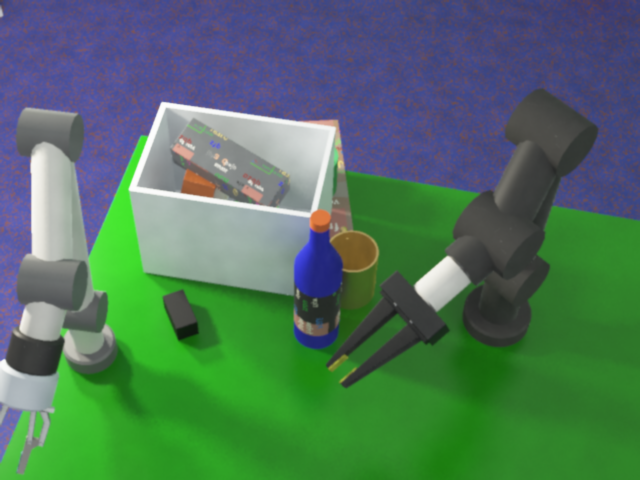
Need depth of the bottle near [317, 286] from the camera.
5.5 feet.
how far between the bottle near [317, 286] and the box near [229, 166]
0.8 feet.
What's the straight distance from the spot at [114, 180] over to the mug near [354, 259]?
5.0 feet.
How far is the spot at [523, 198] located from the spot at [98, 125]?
7.1 feet.
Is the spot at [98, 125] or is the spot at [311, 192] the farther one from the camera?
The spot at [98, 125].
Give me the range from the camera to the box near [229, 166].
5.7 feet.
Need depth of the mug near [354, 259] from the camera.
6.2 feet.
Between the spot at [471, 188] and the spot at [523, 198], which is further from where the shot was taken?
The spot at [471, 188].
